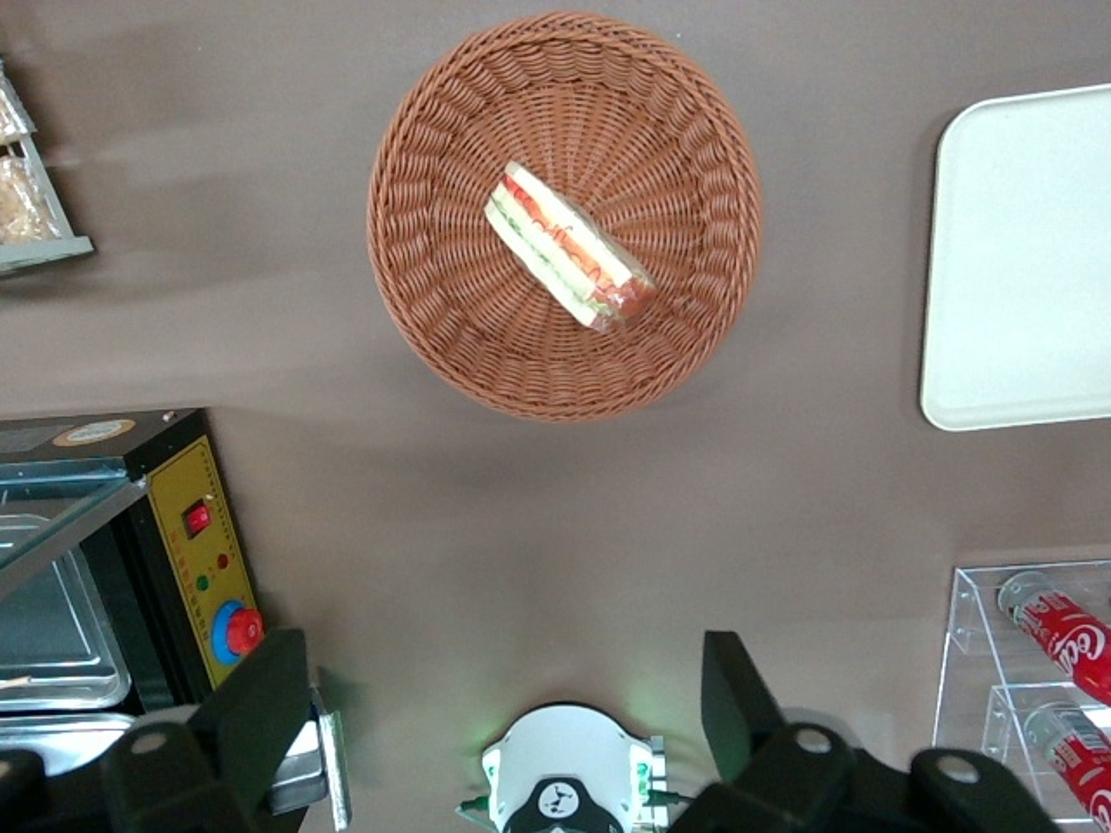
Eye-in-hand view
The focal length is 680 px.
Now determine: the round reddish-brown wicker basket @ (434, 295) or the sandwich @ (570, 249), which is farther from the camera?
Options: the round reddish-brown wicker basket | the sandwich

the round reddish-brown wicker basket

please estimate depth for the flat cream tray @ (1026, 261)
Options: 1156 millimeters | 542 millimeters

542 millimeters

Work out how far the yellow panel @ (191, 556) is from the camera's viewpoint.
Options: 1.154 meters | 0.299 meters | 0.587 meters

0.587 meters

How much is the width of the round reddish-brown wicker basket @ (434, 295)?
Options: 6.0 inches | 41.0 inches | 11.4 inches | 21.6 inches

11.4 inches

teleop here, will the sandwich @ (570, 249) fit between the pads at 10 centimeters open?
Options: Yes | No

Yes

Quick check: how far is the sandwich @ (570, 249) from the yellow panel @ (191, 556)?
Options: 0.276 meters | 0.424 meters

0.424 meters

